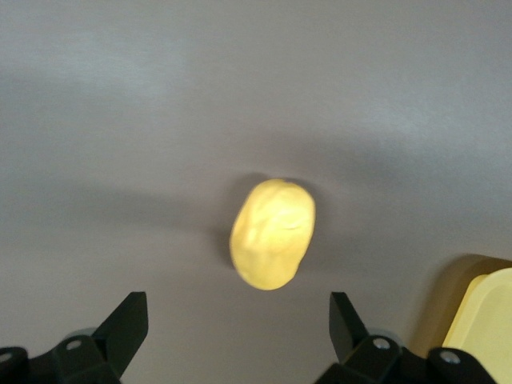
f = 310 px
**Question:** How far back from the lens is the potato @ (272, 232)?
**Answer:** 22.8 cm

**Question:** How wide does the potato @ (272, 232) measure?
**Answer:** 6.2 cm

